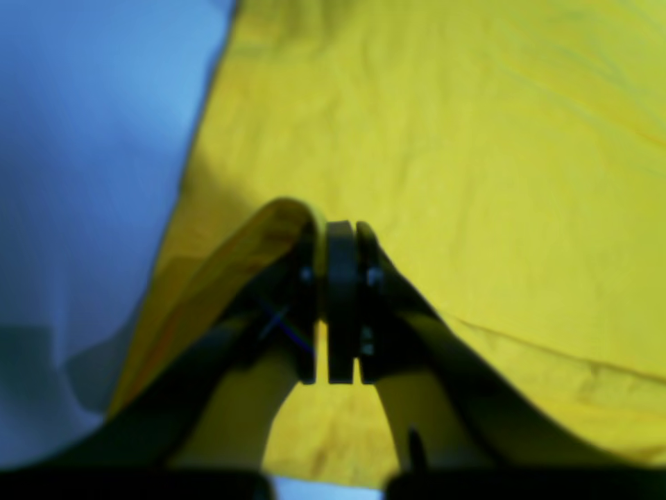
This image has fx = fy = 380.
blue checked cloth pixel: not visible
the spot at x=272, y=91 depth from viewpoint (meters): 0.194
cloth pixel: x=505, y=139
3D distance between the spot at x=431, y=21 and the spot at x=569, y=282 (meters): 0.189
